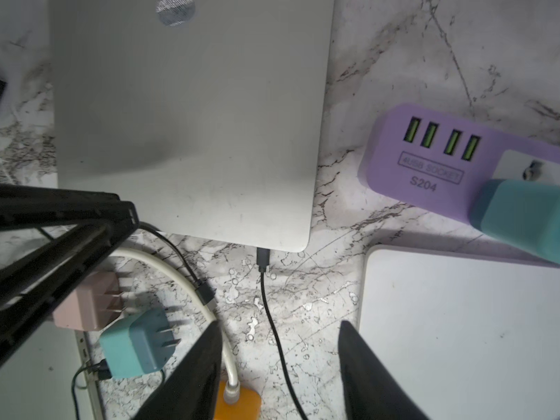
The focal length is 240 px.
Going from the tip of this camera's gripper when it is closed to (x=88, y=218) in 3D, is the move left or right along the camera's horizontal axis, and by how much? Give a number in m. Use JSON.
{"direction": "left", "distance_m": 0.089}

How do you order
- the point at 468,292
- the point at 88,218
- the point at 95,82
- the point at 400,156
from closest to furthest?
1. the point at 88,218
2. the point at 400,156
3. the point at 468,292
4. the point at 95,82

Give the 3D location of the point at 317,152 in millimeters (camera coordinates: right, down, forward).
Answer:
(27, -38, 163)

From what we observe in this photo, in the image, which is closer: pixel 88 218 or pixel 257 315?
pixel 88 218

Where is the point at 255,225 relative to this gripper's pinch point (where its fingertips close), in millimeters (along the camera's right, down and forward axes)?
(-19, -38, 78)

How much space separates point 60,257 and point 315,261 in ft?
0.483

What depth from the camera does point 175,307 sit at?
21.3 centimetres

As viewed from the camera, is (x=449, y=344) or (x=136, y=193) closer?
(x=449, y=344)

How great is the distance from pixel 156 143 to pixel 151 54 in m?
0.059

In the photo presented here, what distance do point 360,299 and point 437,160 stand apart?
101mm

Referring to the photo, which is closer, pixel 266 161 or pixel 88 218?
pixel 88 218

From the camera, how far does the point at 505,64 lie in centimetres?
14.4

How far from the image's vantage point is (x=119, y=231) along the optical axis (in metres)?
0.126

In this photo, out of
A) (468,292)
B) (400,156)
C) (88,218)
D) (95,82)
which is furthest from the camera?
(95,82)

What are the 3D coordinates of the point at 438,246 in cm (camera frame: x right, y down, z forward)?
(11.1, 2.4, 16.5)

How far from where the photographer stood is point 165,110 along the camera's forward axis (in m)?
0.174

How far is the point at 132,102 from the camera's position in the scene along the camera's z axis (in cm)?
17.7

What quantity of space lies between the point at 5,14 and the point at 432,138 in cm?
34.9

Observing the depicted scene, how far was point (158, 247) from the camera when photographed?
0.206 m

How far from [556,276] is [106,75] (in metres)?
0.332

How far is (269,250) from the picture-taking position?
0.591ft

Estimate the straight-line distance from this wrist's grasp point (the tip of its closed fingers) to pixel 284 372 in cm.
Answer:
12.4

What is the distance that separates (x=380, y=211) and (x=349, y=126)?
6.0cm

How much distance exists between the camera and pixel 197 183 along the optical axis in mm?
178

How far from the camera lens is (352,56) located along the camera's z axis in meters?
0.156

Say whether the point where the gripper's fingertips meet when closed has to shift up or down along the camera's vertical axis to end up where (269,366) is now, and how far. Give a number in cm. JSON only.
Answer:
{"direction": "down", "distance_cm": 7.6}

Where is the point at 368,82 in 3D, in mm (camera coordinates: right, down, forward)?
(60, -81, 157)
